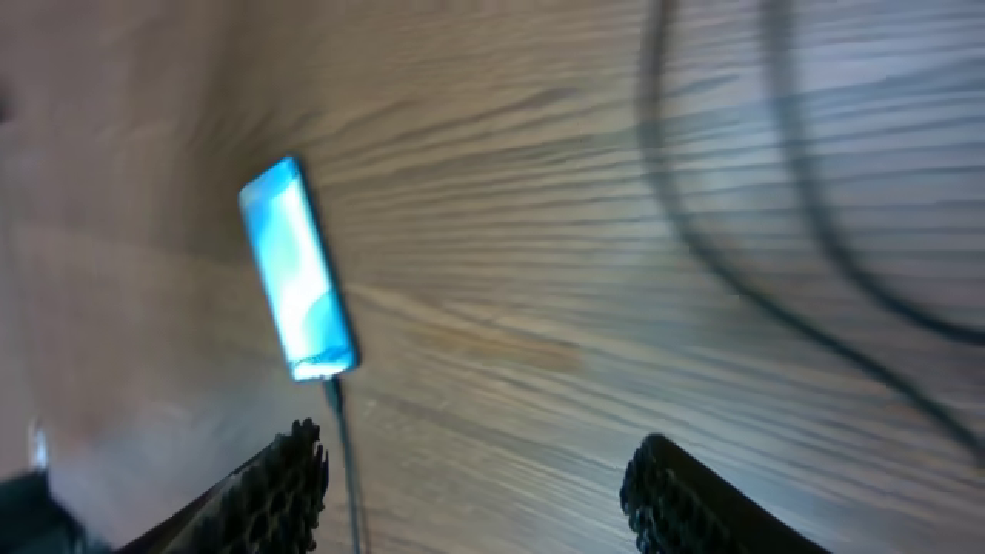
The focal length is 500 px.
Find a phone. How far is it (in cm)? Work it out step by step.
Location: (274, 206)
Edges: (264, 172), (328, 378)
Apparent size = √((328 - 264)² + (378 - 172)²) = 216 px
True size ≈ 16.0 cm
Depth = focal length · true size / apparent size = 500 · 16.0 / 216 = 37.0 cm
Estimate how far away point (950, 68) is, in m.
0.177
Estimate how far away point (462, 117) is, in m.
0.285
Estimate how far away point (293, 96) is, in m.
0.355
